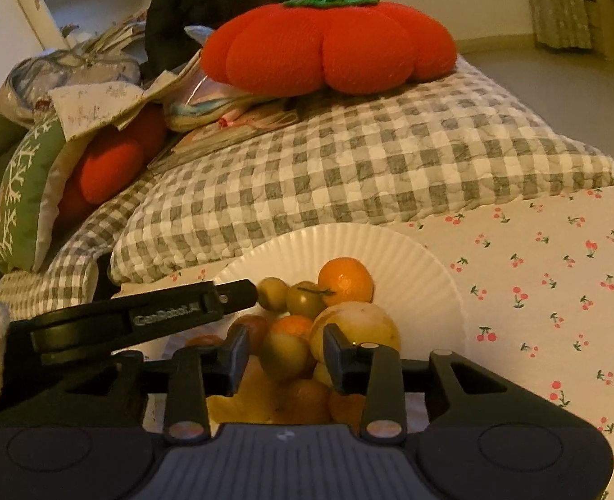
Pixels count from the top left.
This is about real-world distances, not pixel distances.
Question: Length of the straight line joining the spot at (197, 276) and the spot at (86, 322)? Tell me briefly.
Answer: Looks like 26.3 centimetres.

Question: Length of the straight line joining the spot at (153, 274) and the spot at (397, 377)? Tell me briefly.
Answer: Looks like 36.6 centimetres.

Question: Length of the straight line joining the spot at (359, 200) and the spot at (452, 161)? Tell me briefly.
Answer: Looks like 9.3 centimetres.

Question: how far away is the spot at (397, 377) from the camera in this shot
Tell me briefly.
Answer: Maybe 7.8 centimetres.

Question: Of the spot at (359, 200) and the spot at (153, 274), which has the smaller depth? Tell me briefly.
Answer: The spot at (359, 200) is nearer.

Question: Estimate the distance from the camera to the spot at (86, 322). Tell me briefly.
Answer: The camera is 9.6 centimetres from the spot at (86, 322).

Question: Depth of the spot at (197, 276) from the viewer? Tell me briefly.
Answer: The camera is 35.6 centimetres from the spot at (197, 276).

